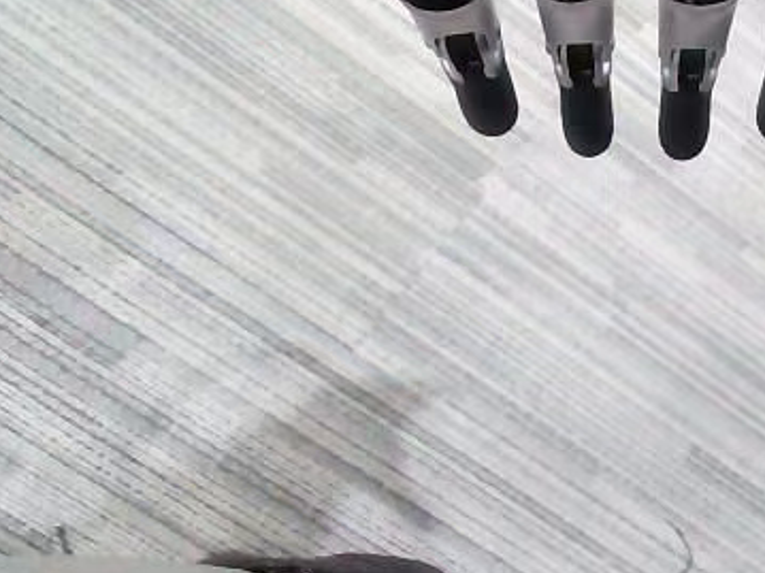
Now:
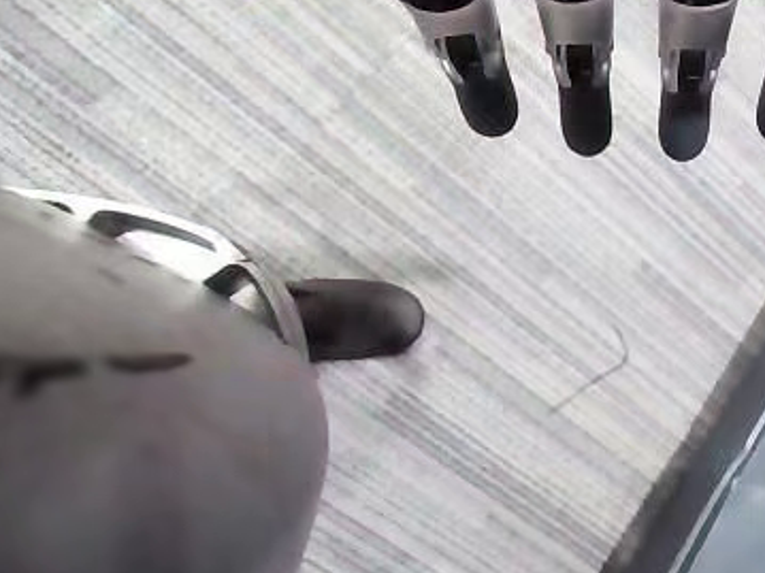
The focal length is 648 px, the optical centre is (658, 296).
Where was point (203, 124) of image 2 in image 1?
[231, 368]
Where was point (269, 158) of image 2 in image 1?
[300, 393]
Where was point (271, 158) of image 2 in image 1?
[302, 393]
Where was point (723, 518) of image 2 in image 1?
out of view
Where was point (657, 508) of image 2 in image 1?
out of view
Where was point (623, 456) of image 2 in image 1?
out of view
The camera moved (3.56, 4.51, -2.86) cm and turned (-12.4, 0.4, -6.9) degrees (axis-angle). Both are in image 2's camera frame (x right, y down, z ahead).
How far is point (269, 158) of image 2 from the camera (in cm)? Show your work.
Same point in image 1: (300, 393)
Lens distortion: small
Corrected for the turn = (300, 393) rotated by (12.4, -0.4, 6.9) degrees = (294, 208)
Shift in y = 208 − 158 = 50 px
Pixels from centre = 208 − 296 = -88 px
Depth = (focal length × move down − pixels from centre × move ahead) ÷ shift = (648 × 4.51 − (-88) × (-2.86)) ÷ 50 = (2922.48 − 251.68) ÷ 50 = 2670.8 ÷ 50 = 53.4 cm
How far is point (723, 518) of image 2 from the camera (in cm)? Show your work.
Same point in image 1: out of view, so can't triangulate
Estimated depth ≈ 52.2 cm
